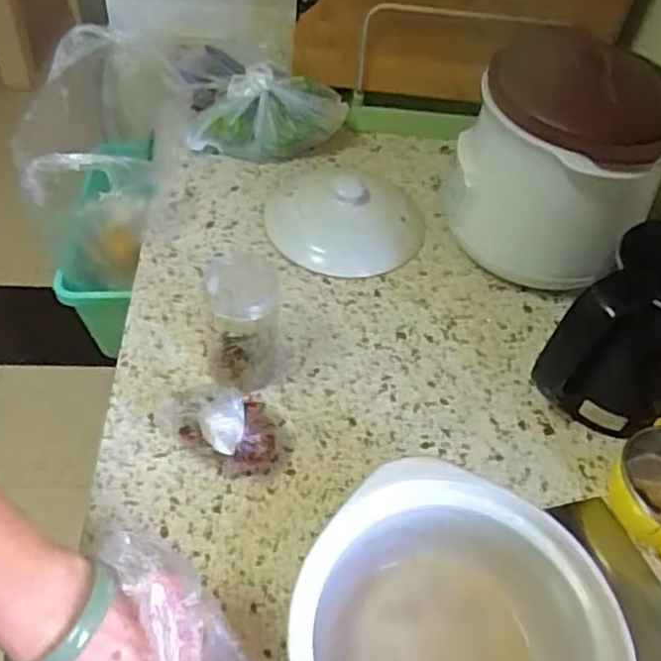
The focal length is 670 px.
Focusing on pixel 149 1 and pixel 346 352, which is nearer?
pixel 346 352

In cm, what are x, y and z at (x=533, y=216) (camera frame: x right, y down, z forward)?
(20.4, -11.5, 67.0)

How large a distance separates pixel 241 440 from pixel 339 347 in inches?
6.81

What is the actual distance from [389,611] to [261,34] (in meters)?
0.771

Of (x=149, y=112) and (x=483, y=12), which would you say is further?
(x=149, y=112)

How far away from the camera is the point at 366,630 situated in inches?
19.12

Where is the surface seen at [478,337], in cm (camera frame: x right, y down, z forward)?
(15.3, 0.7, 69.4)

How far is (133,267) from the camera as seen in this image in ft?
2.565

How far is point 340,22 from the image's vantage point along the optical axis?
83.9 cm

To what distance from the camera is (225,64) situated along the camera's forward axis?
34.17 inches

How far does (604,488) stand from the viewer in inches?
23.63

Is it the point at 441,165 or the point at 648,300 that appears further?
the point at 441,165

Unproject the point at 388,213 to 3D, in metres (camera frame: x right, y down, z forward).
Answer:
(0.066, -0.133, 0.752)

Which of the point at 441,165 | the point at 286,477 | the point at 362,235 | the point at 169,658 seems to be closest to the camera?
the point at 169,658

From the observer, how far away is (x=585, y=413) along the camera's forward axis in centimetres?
62.4

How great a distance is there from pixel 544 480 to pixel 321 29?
0.616 m

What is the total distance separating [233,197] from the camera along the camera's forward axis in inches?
31.38

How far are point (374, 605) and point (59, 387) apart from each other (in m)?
1.183

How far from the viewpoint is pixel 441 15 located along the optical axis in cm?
79.0

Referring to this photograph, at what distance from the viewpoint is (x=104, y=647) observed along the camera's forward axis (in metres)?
0.354

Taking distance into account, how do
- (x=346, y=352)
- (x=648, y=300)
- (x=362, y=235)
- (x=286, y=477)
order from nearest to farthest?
(x=648, y=300)
(x=286, y=477)
(x=346, y=352)
(x=362, y=235)

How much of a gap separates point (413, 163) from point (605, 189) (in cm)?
32.6

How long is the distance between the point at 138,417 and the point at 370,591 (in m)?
0.251
